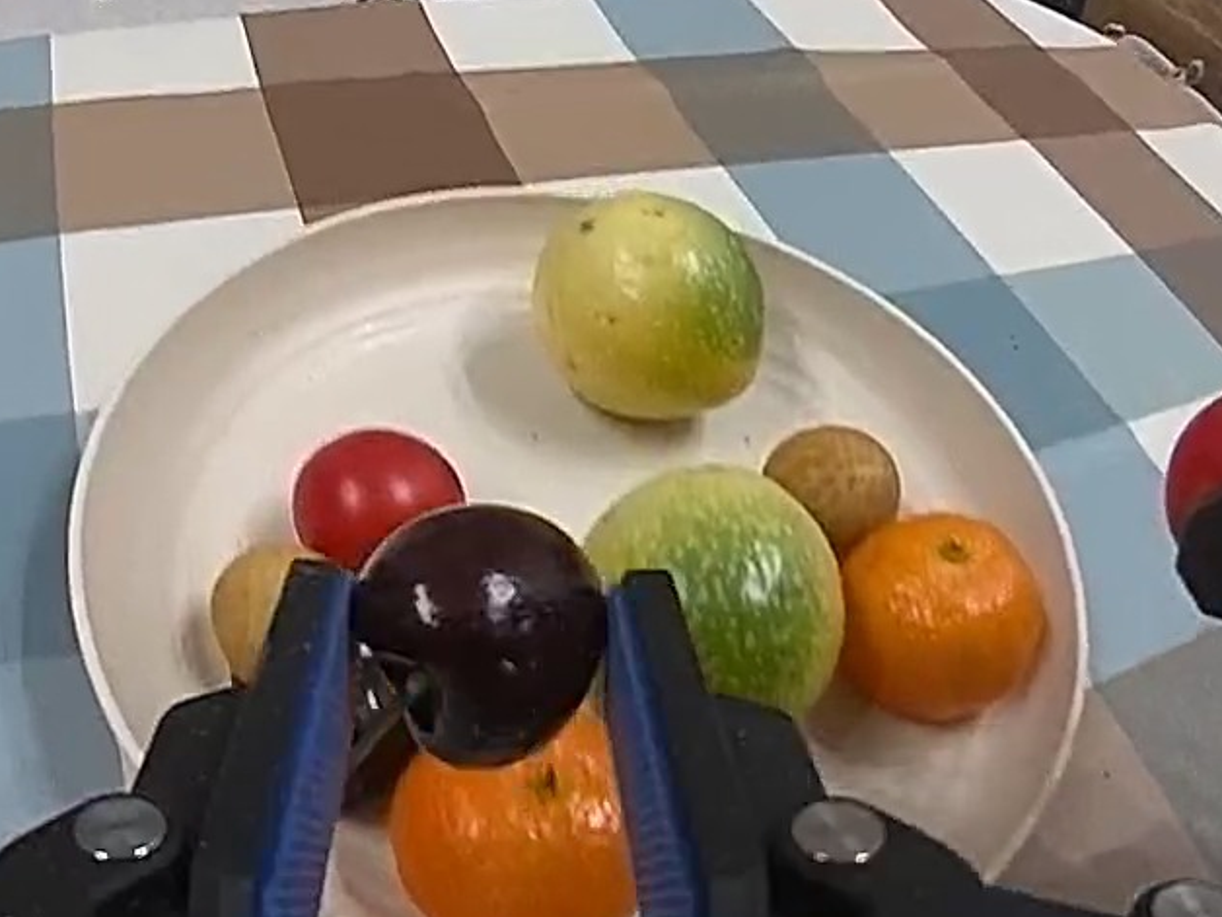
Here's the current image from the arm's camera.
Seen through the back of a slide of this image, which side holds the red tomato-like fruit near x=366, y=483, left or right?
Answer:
Right.
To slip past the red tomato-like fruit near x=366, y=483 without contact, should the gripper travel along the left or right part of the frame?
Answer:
Right.
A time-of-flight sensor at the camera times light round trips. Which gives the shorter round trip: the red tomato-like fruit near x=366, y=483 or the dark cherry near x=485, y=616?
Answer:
The dark cherry.
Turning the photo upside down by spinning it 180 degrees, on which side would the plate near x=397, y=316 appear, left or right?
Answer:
Right.
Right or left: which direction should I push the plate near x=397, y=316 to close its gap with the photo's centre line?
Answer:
Right.
